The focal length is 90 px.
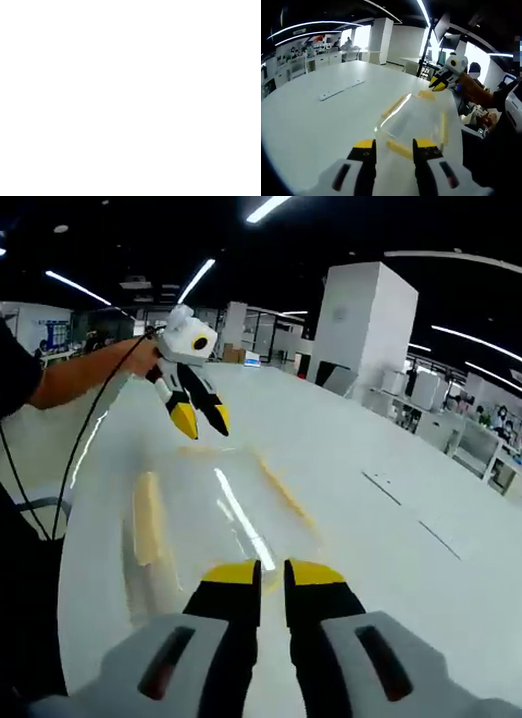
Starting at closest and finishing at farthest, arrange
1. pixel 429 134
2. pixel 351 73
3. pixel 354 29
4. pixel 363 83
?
1. pixel 429 134
2. pixel 363 83
3. pixel 351 73
4. pixel 354 29

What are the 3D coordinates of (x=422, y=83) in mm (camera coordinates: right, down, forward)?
(257, -121, 689)

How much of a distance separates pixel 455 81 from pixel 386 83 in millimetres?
387

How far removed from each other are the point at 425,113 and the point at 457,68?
0.225m

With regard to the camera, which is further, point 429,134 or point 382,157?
point 429,134

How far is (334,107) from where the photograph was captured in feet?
0.944

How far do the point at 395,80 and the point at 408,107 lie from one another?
29.1 centimetres

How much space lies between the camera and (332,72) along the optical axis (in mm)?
601

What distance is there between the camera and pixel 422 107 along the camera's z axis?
390mm

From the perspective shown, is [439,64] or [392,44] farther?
[392,44]

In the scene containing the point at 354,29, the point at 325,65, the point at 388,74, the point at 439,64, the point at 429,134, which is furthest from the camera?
the point at 354,29

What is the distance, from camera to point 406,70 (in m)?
2.641

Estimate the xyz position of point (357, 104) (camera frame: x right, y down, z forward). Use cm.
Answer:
(-13.6, 2.3, 33.5)

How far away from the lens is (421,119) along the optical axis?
31.7 centimetres

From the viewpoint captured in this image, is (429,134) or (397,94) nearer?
(429,134)

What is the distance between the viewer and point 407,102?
1.330ft

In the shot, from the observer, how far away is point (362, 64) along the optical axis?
3.031 feet

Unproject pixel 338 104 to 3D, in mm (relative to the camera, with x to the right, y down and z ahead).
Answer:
(-213, 23, 310)

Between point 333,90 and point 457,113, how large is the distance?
678mm

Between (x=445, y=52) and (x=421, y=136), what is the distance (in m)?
1.710

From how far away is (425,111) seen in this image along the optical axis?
1.198 ft

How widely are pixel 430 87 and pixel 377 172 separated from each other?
0.979 ft

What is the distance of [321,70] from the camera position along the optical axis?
63.9cm
